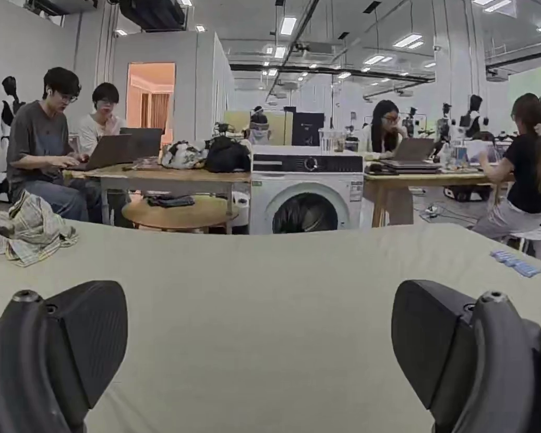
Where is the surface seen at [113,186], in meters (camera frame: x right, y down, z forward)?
(-0.899, -0.140, 1.552)

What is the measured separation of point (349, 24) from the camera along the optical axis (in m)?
7.577

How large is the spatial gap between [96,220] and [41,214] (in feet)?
3.101

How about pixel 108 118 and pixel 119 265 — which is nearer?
pixel 119 265

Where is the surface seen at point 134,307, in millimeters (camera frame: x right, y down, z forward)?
(-293, 214, 605)

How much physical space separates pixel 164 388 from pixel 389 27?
951.2 centimetres

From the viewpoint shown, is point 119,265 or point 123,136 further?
point 123,136

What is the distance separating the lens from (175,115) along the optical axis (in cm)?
589.0

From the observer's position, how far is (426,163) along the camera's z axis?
1.611m

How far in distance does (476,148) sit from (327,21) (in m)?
7.832

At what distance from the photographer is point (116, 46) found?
5141 millimetres

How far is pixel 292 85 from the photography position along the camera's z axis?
7.991m

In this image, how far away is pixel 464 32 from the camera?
4907 mm

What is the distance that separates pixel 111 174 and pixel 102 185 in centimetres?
33.6

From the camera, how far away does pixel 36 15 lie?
3.367m

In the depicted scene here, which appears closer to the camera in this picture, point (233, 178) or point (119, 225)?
point (233, 178)

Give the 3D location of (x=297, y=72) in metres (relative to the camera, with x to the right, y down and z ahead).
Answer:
(0.822, -4.086, 7.783)

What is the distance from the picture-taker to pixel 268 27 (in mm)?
7256

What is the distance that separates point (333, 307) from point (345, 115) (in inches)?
322.86

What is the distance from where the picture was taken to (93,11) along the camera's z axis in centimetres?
431.7

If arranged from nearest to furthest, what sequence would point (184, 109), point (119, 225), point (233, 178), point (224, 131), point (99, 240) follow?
point (99, 240) < point (233, 178) < point (119, 225) < point (224, 131) < point (184, 109)

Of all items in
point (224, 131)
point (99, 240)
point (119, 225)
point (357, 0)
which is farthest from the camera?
point (357, 0)

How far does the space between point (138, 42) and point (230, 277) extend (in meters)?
6.520
